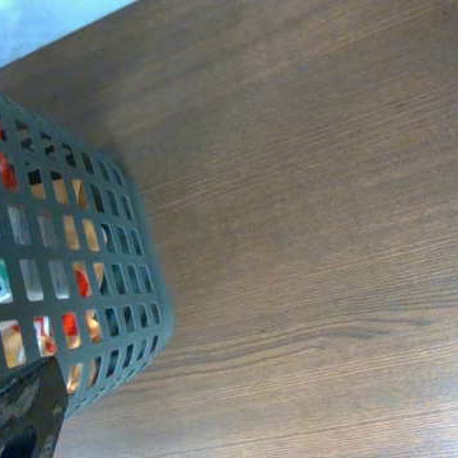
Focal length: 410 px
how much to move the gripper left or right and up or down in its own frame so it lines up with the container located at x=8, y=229 left by 162 mm, then down by 29 mm
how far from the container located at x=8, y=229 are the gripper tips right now about 218 mm
